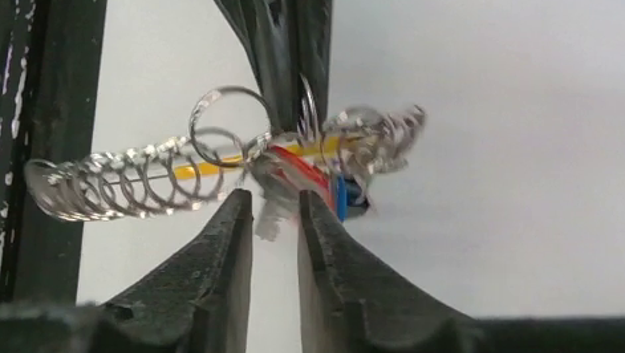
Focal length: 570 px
**Question:** Nearer to camera: the spot at pixel (x=347, y=275), or the spot at pixel (x=81, y=291)?
**Answer:** The spot at pixel (x=347, y=275).

**Question:** Depth check: which is nearer the camera, the spot at pixel (x=82, y=12) or the spot at pixel (x=494, y=120)?
**Answer:** The spot at pixel (x=82, y=12).

**Question:** Camera-to-spot at pixel (x=256, y=178) range? A rough figure will do.
**Answer:** Approximately 6in.

**Question:** What's the straight distance from the spot at pixel (x=82, y=12) over to the spot at pixel (x=203, y=154)? A rough figure will do.
**Answer:** Approximately 9in.

